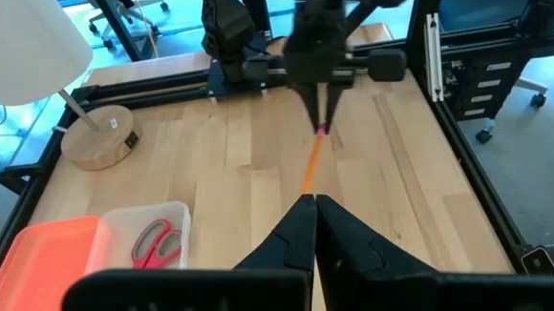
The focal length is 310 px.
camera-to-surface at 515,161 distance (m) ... 1.33
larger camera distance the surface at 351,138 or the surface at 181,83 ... surface at 181,83
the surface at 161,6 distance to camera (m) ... 2.71
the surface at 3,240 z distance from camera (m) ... 0.49
